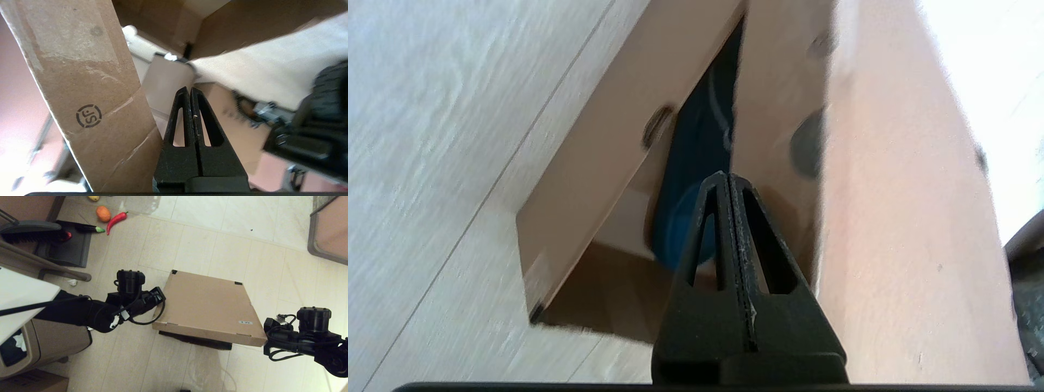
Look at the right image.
What is the depth value of the point at (517,19)? (Unit: centimetres) Answer in JSON.
Answer:
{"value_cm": 27.2}
What's the straight distance from the point at (428,197) over to the point at (516,68)? (Unit: centimetres) Answer in JSON.
Answer:
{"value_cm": 13.6}
The point at (436,201) or the point at (481,321): which one is nearer the camera? Answer in JSON.
Answer:
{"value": "point at (436,201)"}
